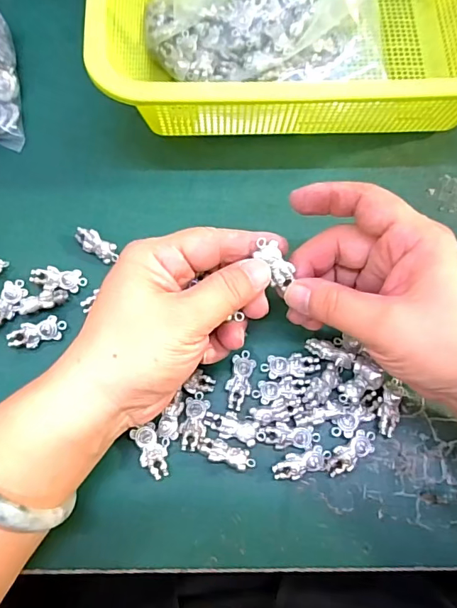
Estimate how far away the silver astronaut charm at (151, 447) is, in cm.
26.1
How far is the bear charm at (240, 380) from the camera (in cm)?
27.4
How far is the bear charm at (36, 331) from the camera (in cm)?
28.2
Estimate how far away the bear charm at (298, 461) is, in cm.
26.1
